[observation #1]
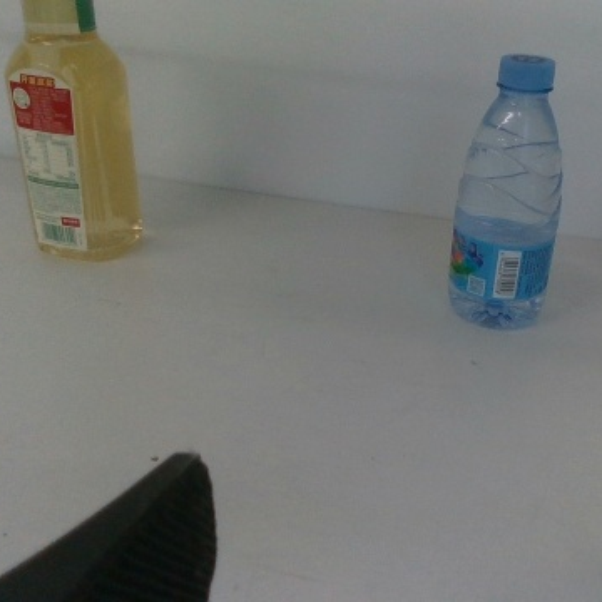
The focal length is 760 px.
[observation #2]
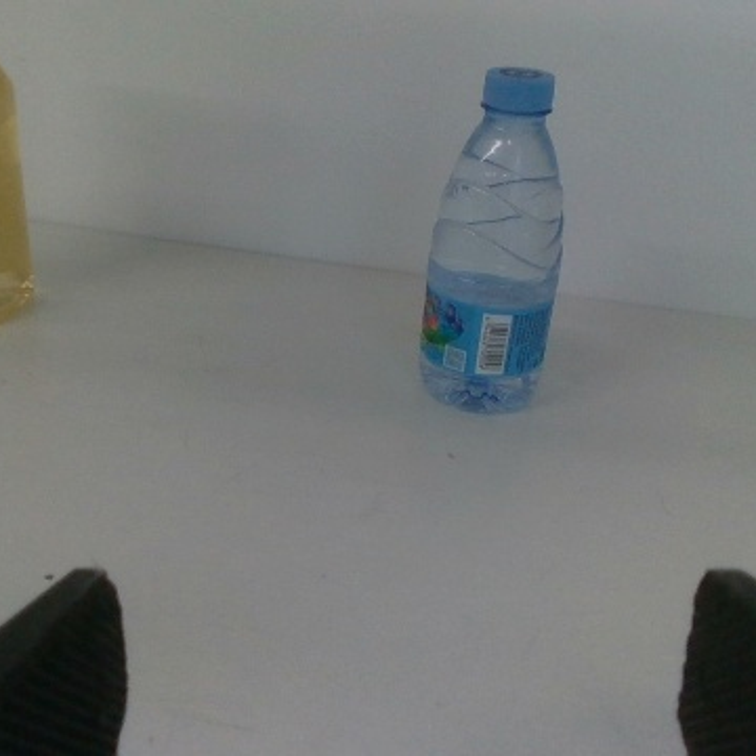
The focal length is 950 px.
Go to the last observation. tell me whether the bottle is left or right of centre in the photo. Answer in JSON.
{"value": "right"}
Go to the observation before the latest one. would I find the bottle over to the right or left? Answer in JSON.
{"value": "right"}
